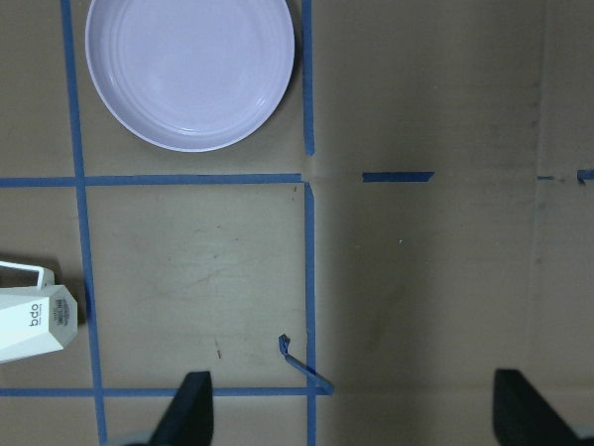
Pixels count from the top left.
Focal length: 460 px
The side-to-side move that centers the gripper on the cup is 29.1 cm to the left.
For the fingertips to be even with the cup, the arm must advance 27.0 cm.
